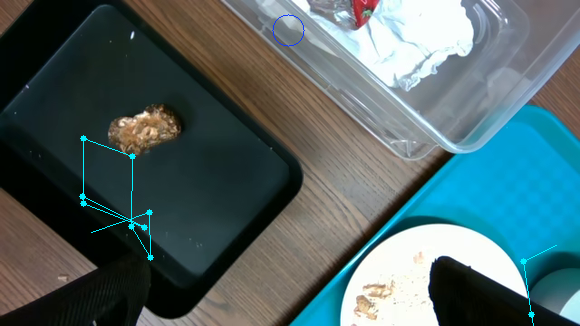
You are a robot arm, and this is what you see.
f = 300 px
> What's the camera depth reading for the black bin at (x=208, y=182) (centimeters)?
Looks like 29.7 cm.
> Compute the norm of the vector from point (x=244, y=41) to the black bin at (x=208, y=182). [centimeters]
~14.6 cm
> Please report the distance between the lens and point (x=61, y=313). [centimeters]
Point (x=61, y=313) sits about 6.0 cm away.
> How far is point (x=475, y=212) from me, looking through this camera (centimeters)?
I'd estimate 30.9 cm.
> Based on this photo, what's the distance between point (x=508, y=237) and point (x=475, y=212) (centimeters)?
About 4.8 cm, straight-line.
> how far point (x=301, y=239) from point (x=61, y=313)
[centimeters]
It's about 25.4 cm.
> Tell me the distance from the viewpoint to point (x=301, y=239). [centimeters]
Its depth is about 30.3 cm.
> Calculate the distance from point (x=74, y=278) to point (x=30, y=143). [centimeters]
They're about 14.2 cm apart.
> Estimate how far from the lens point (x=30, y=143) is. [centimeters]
Roughly 28.8 cm.
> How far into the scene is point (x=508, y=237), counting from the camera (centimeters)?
About 31.2 cm.
